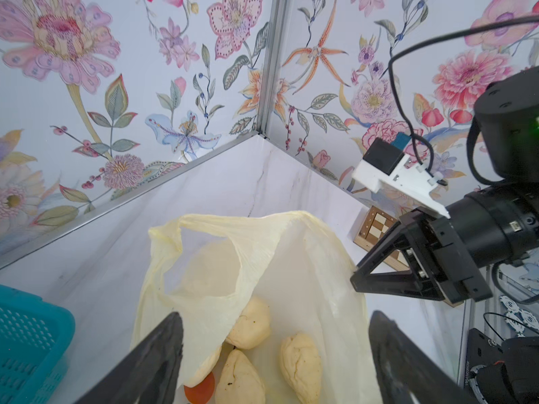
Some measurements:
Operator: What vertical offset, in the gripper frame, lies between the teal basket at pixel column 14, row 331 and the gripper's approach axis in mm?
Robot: 195 millimeters down
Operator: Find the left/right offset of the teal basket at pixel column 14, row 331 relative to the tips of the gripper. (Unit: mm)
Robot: 346 millimeters left
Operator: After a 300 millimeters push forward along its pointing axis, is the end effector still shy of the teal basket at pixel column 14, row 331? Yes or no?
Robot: No
